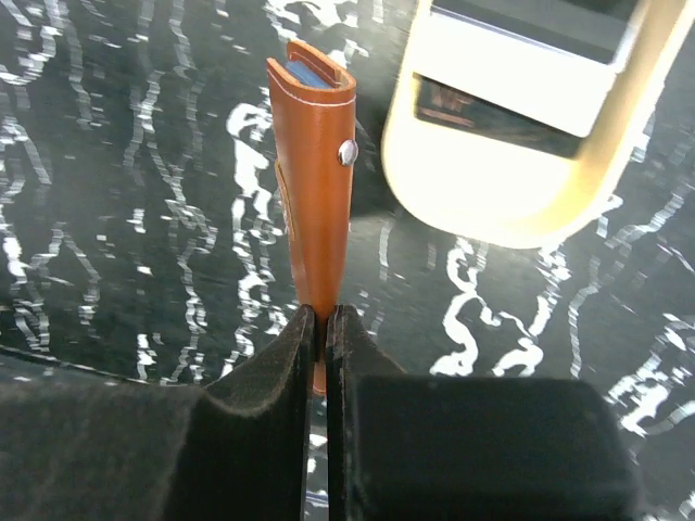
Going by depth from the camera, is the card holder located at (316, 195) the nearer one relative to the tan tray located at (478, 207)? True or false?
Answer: True
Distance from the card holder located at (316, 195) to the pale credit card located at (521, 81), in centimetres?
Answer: 13.1 centimetres
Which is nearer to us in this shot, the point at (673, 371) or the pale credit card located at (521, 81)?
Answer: The pale credit card located at (521, 81)
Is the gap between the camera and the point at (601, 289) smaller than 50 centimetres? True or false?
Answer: True
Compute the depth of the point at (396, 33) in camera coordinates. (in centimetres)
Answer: 21.3 centimetres
